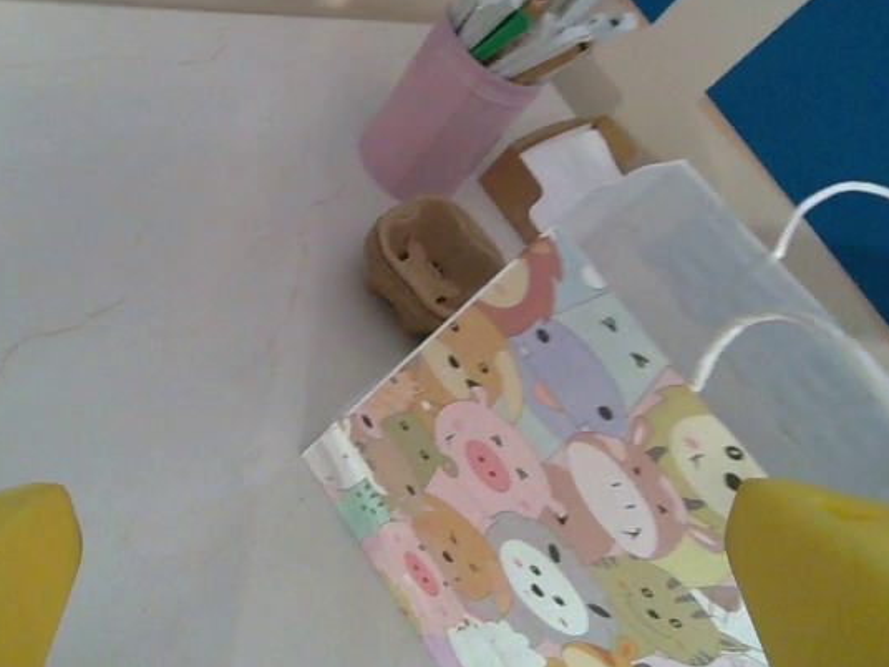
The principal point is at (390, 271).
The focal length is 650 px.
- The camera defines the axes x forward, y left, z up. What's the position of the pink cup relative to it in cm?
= (52.6, -4.5, 12.7)
